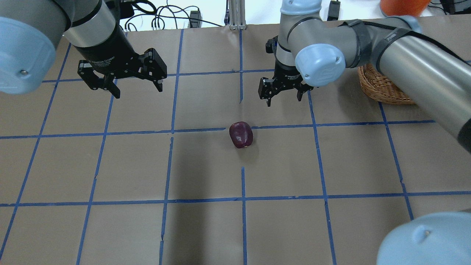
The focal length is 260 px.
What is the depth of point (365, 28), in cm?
44.7
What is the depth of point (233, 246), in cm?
73.0
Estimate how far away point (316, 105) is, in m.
0.904
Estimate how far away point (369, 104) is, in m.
0.899
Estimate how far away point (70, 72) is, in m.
1.033
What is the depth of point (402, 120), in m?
0.865
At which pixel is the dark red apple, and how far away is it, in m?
(240, 133), 0.802 m
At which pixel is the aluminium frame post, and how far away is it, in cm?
(237, 14), 99.5 cm
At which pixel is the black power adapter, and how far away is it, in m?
(333, 14), 1.153 m
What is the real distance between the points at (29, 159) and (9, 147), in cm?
10.2
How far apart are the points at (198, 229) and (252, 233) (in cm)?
16.0
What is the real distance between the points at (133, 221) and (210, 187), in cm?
25.3
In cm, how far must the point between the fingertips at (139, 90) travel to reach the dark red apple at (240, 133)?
34.8
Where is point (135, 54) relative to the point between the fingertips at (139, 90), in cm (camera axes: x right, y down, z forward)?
2.9, -4.8, -9.8
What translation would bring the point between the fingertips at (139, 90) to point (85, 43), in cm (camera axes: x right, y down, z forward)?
-1.1, -3.9, -17.6
